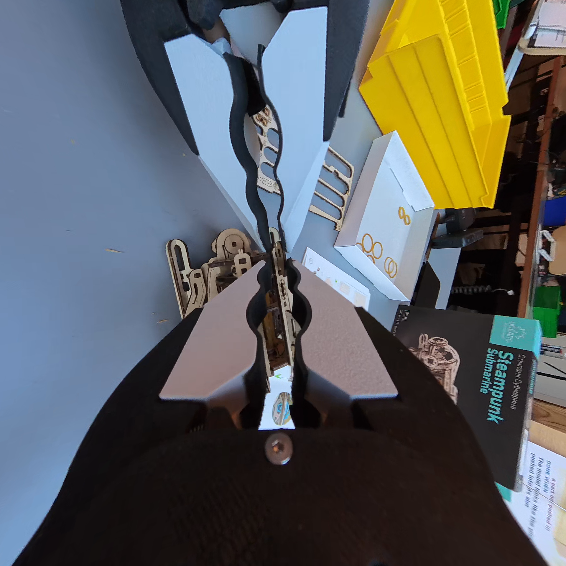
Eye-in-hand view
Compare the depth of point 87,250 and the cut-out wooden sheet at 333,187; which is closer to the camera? Point 87,250.
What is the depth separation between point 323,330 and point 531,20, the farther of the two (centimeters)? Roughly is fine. ~56cm.
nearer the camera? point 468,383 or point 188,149 Point 188,149.
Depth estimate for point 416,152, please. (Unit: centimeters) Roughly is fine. ~37cm.
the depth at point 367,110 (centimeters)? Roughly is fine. ~34cm.
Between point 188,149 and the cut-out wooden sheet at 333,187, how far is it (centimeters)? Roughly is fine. ~18cm.
